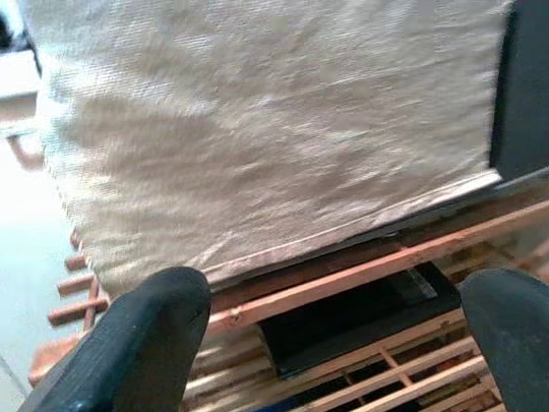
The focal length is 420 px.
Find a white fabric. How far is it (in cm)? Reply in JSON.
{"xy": [228, 137], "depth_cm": 26.4}
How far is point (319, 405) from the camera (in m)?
0.42
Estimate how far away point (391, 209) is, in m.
0.34
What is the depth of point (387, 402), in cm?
42.1
